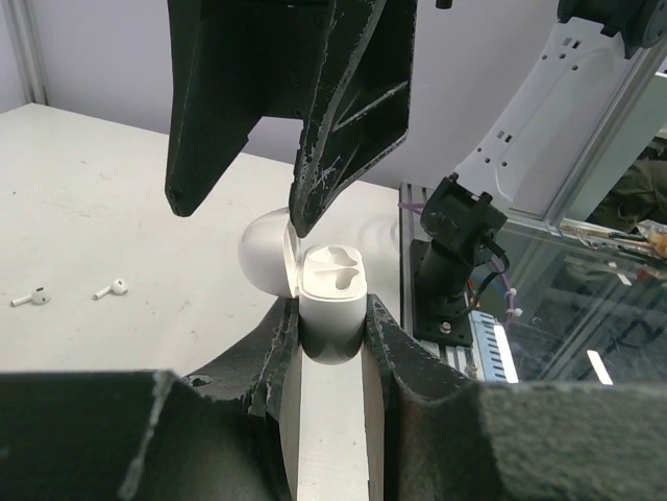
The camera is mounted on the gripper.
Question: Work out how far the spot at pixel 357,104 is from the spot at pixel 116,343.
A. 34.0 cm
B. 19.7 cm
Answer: A.

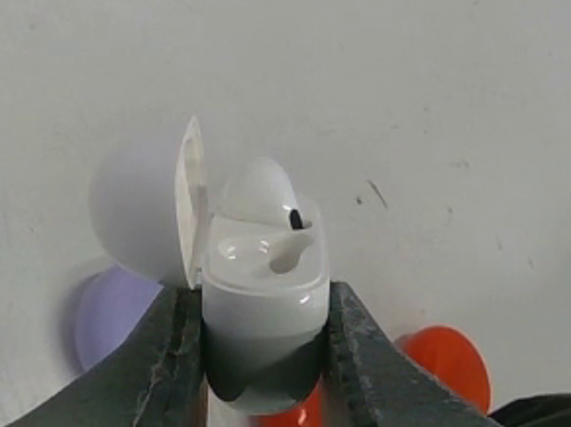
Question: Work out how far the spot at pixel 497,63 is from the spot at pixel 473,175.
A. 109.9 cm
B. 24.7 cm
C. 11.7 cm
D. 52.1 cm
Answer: C.

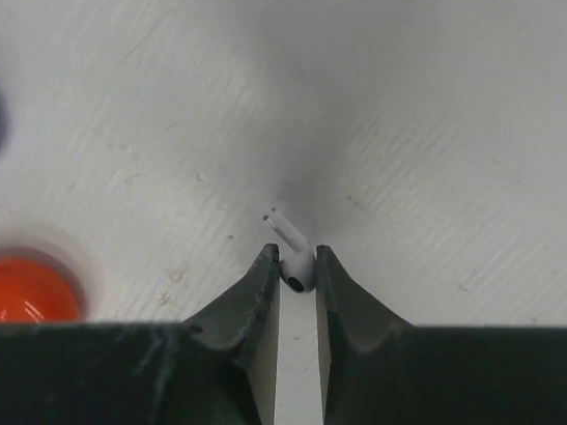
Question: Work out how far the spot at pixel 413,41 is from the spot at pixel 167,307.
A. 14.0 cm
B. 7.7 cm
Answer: A.

